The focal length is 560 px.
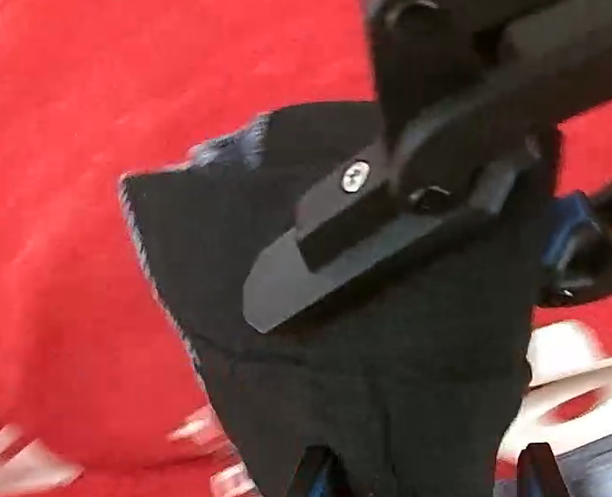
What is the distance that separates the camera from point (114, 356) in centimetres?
37.1

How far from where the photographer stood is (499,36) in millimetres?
60

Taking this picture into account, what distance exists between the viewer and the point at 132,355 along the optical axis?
368mm

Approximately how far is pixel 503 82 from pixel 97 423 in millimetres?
429

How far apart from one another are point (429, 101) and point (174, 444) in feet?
1.308

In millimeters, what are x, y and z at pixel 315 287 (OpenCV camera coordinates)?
(1, 6, 92)

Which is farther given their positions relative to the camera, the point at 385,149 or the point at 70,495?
the point at 70,495

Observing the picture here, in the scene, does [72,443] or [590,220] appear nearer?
[590,220]

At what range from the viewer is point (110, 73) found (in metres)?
0.316

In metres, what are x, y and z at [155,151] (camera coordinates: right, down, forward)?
(-0.090, -0.057, 0.320)

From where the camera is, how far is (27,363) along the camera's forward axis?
1.247 ft

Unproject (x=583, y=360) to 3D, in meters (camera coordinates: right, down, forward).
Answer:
(0.175, 0.070, 0.321)

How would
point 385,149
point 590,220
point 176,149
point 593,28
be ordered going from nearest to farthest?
point 593,28, point 385,149, point 590,220, point 176,149

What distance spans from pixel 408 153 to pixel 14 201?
352 millimetres

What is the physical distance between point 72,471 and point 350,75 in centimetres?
41.3

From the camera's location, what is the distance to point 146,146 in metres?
0.321

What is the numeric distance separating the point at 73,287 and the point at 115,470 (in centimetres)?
19.2

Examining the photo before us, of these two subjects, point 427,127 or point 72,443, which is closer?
point 427,127

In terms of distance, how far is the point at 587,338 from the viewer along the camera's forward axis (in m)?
0.317

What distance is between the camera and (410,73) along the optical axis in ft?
0.209

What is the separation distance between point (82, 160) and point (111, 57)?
0.064 meters

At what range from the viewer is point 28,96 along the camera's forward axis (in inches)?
12.86

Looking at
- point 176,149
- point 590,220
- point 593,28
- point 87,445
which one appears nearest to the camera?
point 593,28
